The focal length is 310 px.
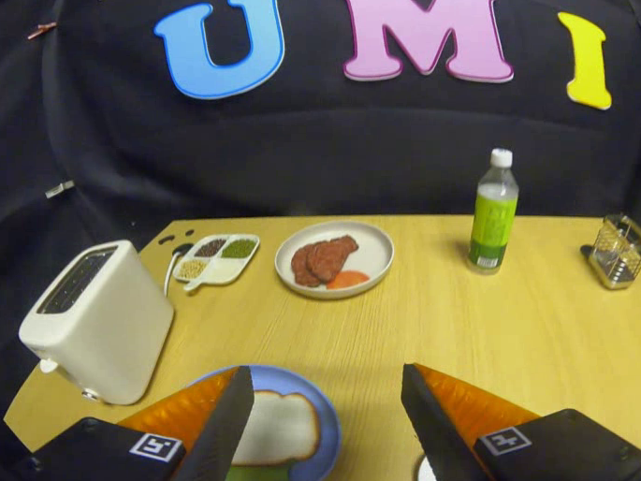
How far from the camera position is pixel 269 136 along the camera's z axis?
2.103 ft

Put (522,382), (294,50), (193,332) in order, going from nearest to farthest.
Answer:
(522,382), (193,332), (294,50)

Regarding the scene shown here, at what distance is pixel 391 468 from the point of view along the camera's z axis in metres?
0.21

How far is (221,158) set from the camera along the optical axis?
69.9cm

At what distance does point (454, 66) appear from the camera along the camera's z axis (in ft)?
1.53

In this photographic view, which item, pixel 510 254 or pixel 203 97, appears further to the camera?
pixel 203 97

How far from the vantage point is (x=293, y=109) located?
0.59m

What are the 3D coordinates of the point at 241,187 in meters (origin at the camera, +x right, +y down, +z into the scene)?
(-0.196, -0.152, 0.738)

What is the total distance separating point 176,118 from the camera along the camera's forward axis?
64.8cm

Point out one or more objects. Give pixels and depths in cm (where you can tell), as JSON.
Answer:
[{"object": "white toaster", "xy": [96, 322], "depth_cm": 26.7}, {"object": "wire holder", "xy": [619, 252]}, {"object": "green bottle", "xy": [493, 214], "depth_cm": 37.0}, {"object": "table", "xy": [546, 341], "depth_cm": 29.5}, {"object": "blue plate", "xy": [321, 448], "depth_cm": 23.3}]

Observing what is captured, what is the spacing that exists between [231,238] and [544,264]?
0.61 meters

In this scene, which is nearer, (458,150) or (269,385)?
(269,385)

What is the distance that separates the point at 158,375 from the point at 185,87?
679 mm

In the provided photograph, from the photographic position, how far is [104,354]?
26.3 cm

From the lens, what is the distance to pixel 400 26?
43.5 centimetres

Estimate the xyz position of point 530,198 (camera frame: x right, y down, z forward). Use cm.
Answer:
(48.9, -11.7, 59.4)

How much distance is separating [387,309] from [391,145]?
0.39 meters

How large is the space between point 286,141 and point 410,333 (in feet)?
1.68
